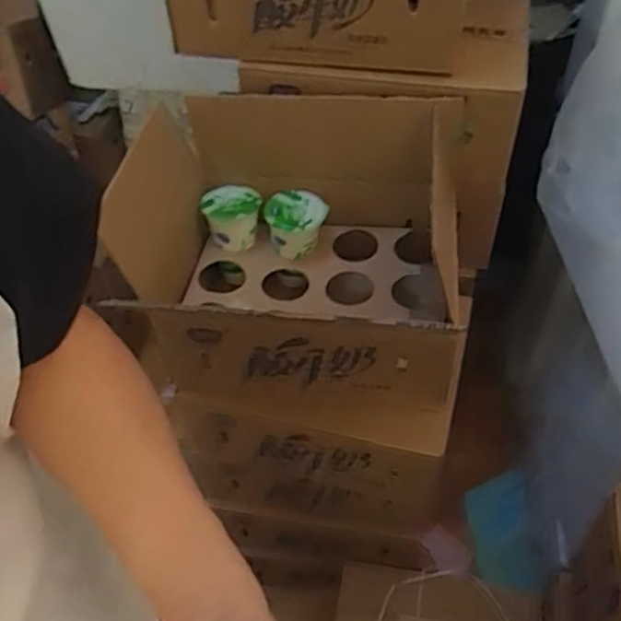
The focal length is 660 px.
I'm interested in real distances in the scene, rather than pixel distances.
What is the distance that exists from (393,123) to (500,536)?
97.2cm

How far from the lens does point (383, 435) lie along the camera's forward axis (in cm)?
85.7

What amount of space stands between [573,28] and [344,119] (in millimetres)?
660

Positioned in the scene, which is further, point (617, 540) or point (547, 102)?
point (547, 102)

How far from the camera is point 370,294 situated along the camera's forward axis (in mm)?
943

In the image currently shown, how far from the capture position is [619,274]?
910mm

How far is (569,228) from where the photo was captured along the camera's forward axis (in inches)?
36.69

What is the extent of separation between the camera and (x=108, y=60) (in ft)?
3.902

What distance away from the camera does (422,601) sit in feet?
3.691

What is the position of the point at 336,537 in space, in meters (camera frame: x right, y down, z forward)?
(0.043, 0.374, 1.091)

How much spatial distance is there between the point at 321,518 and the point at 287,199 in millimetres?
517

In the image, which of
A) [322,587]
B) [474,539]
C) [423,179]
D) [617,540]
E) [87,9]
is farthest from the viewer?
[474,539]

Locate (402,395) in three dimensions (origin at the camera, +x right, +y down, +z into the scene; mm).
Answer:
(118, 110, 856)

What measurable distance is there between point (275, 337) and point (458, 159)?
0.366 m

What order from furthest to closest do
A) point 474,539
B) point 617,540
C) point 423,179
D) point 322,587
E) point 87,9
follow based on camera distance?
point 474,539 > point 322,587 > point 87,9 > point 423,179 > point 617,540

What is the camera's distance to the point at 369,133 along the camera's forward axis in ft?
2.891

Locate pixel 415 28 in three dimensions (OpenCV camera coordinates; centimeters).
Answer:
(12.8, -34.5, 81.0)

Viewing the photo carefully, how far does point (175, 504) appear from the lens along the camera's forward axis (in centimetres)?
39.6

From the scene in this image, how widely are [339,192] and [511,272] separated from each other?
0.860 meters

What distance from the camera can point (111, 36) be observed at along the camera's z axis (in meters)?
1.154

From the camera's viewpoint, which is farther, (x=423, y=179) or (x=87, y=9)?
(x=87, y=9)

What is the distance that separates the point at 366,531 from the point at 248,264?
1.587ft

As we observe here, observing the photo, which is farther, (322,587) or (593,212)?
(322,587)
